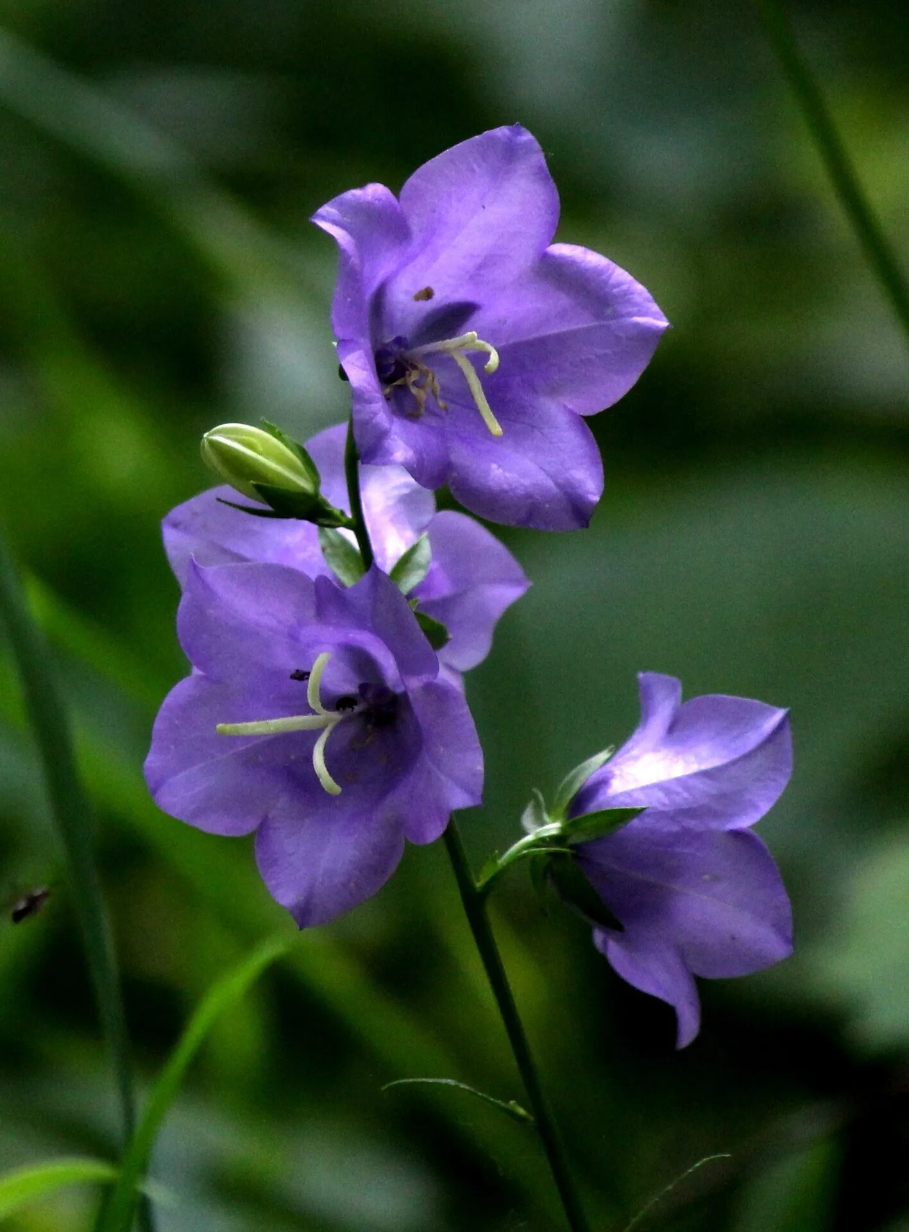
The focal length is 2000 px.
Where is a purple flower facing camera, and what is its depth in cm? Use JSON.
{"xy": [483, 332], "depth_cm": 21.5}
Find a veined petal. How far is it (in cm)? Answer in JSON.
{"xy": [690, 903], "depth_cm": 20.1}
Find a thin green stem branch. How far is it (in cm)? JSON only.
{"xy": [356, 496], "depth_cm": 19.5}
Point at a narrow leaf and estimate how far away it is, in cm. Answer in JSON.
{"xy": [471, 1091], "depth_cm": 18.7}
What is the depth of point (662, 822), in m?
0.20
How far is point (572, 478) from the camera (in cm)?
19.4
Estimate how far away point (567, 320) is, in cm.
20.5
